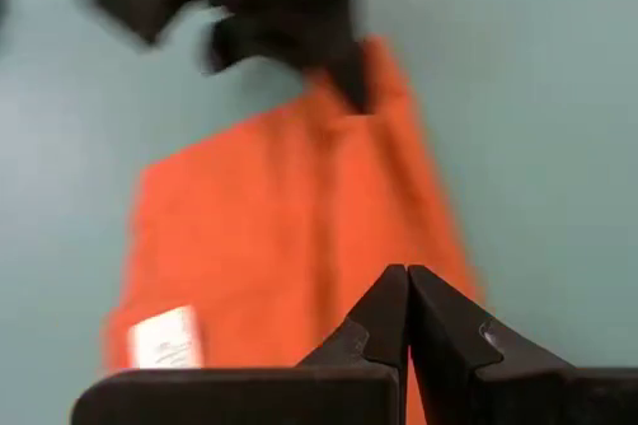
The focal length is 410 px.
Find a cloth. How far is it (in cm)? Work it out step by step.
Location: (296, 202)
Endpoints: (125, 278), (431, 165)
Apparent size = √((431 - 125)² + (278 - 165)²) = 326 px
Actual size ≈ 21.2 cm
Distance from the camera = focal length × actual size / apparent size = 410 × 21.2 / 326 = 26.7 cm
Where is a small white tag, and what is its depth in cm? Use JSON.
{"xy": [155, 354], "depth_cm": 23.4}
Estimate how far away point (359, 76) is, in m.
0.256
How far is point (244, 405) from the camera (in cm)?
3.6
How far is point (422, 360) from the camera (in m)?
0.086
